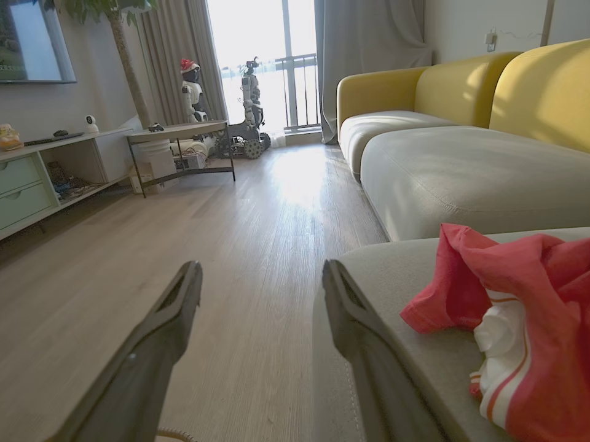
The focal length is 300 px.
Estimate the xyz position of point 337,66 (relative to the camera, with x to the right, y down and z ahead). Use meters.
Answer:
(0.441, -1.625, 3.265)

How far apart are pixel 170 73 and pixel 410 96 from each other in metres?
2.52

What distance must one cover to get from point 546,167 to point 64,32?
3033 mm

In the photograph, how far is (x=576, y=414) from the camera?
17.4 centimetres

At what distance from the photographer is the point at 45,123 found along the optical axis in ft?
6.25

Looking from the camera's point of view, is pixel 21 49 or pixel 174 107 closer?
pixel 21 49

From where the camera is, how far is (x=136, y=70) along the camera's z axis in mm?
2704

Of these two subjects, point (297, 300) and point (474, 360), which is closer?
point (474, 360)

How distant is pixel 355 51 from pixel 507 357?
3.54 m

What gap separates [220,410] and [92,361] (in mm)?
405

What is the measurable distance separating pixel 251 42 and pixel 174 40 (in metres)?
0.87

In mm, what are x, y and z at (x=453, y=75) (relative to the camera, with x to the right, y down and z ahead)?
(896, -827, 1829)

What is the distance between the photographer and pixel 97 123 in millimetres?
2367

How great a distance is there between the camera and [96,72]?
95.14 inches

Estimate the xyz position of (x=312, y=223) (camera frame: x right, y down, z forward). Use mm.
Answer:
(80, 14, 1472)

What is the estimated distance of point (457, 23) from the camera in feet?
7.97

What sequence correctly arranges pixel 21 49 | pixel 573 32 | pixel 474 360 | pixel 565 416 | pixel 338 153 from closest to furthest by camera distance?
pixel 565 416 < pixel 474 360 < pixel 573 32 < pixel 21 49 < pixel 338 153

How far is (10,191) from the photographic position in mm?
1344

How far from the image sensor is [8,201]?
1.34 m

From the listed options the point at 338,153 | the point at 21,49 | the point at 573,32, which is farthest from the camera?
the point at 338,153

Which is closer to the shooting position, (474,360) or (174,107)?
(474,360)

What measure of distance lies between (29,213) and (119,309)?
1.00m

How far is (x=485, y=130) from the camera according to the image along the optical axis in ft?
4.24
